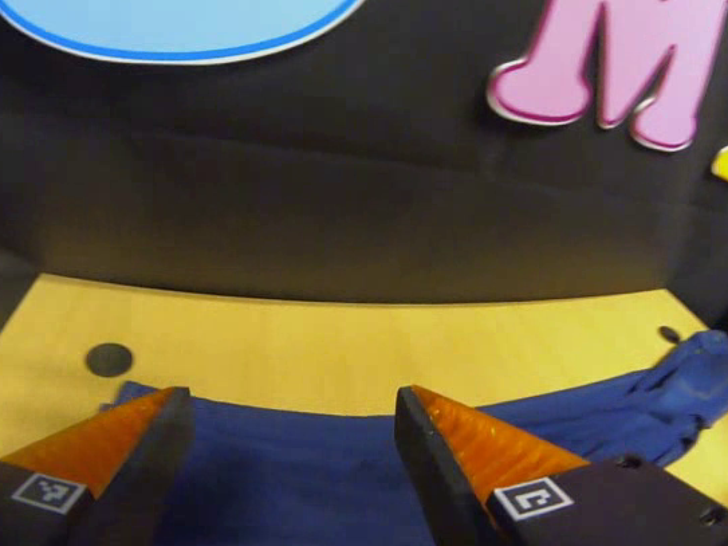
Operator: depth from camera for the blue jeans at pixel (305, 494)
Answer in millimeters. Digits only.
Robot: 342
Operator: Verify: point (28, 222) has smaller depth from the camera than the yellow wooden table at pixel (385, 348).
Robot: Yes
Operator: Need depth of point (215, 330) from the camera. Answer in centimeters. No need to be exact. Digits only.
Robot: 51
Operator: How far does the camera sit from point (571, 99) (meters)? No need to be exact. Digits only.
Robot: 0.34
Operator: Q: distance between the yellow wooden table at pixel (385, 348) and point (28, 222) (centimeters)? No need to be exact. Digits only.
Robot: 45
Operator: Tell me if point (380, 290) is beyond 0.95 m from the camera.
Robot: No
